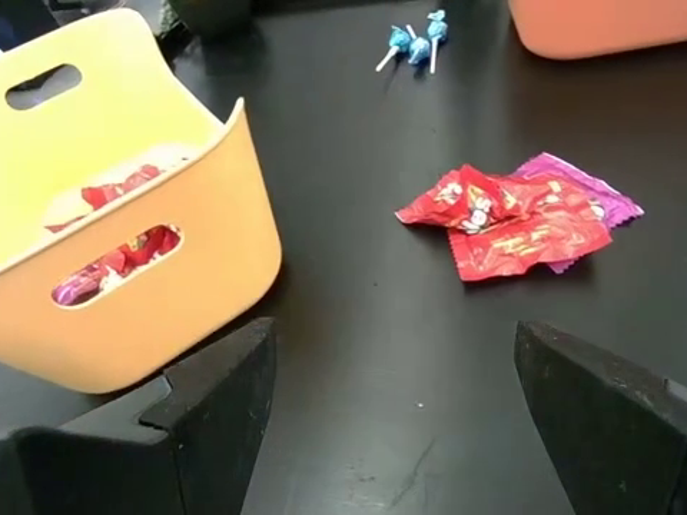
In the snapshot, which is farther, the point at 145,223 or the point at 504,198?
the point at 504,198

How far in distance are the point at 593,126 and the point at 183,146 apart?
1.124 ft

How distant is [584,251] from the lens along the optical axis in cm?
25.2

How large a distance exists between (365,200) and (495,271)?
114mm

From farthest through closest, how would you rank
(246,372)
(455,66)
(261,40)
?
(261,40)
(455,66)
(246,372)

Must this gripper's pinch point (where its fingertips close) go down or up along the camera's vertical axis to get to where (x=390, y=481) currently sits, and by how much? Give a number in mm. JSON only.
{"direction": "down", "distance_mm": 83}

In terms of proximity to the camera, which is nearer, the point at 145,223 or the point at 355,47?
the point at 145,223

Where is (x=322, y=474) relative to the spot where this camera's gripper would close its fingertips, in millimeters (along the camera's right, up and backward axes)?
(-23, -83, -110)

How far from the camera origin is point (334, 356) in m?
0.26

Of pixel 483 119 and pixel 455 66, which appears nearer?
pixel 483 119

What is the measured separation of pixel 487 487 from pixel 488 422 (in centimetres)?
2.9

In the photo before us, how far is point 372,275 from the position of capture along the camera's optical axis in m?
0.29

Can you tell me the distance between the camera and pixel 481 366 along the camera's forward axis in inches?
9.28

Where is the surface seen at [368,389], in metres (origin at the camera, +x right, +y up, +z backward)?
(0.013, -0.070, -0.242)

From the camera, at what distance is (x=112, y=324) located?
230 millimetres

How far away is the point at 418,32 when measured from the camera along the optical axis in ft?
1.62

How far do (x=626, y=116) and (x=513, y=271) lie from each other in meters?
0.17

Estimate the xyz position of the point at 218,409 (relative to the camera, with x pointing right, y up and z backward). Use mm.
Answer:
(-19, -24, -72)

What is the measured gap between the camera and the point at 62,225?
0.39 meters

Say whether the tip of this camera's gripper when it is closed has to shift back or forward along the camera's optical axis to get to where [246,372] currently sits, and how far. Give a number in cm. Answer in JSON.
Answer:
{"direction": "back", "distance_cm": 2.5}

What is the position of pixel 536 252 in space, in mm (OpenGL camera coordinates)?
(110, 3, -261)

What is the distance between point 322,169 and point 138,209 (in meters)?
0.20

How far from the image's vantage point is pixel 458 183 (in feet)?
0.97

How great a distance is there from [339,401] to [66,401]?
17.4 centimetres

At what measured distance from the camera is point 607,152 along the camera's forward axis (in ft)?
1.03

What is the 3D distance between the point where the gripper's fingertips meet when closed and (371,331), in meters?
0.16

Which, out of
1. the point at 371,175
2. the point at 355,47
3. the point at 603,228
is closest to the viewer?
the point at 603,228
